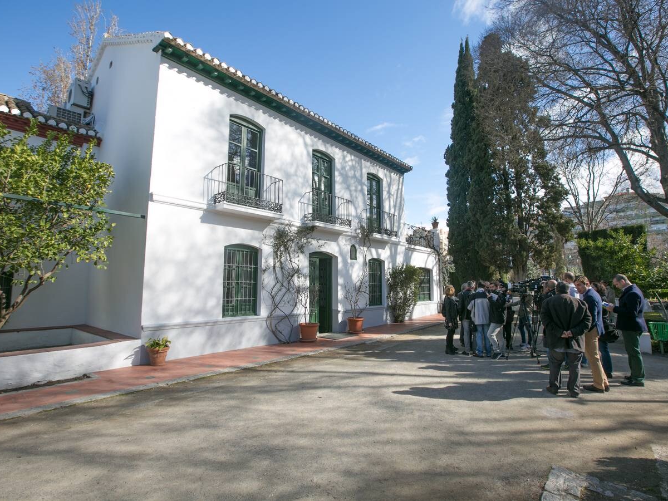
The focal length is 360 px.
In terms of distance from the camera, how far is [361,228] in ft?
44.6

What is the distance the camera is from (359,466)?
3379mm

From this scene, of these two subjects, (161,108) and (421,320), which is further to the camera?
(421,320)

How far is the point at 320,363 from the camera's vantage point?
8.06 metres

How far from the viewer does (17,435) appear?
437 cm

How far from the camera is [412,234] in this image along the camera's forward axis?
17652 millimetres

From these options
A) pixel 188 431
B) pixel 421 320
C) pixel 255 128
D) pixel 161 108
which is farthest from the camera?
pixel 421 320

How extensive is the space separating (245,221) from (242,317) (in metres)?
2.55

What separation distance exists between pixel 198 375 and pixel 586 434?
613 cm

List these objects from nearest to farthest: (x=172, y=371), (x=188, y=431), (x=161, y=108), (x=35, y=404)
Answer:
(x=188, y=431)
(x=35, y=404)
(x=172, y=371)
(x=161, y=108)

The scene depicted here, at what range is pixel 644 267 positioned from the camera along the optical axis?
9.67 metres

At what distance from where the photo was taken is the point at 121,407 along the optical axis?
531 cm

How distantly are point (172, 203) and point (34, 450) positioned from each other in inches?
217

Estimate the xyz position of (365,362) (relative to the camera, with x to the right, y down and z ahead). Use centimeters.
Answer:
(70, 247, 800)

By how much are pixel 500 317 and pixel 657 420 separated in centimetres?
365

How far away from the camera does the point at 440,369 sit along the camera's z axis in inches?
281

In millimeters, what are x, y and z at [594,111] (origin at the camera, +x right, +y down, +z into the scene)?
(7955, -4247, 10891)

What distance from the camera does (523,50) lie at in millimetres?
11489

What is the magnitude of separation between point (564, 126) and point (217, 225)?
10.9m

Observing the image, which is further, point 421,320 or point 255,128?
point 421,320

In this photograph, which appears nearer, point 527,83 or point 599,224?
point 527,83

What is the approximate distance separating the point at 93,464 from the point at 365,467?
2.59 m

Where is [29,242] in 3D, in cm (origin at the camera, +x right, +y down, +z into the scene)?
(-520, -14, 637)
